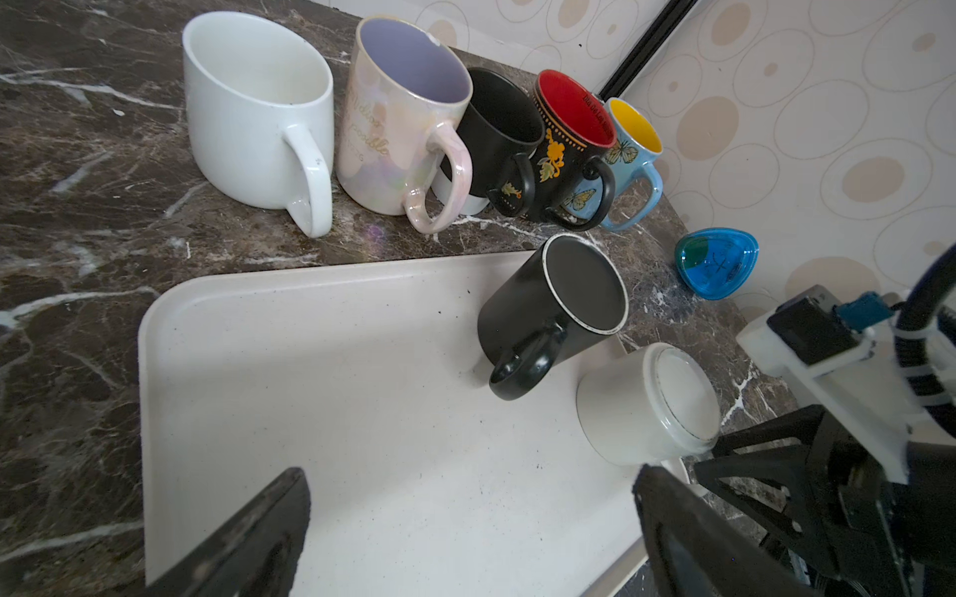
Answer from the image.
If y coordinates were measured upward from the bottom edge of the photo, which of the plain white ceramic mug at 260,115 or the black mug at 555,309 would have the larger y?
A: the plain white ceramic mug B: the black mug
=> A
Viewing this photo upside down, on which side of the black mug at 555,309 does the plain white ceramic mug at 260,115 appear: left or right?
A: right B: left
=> A
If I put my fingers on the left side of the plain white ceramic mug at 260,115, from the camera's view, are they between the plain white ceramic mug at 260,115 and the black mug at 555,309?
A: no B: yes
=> A
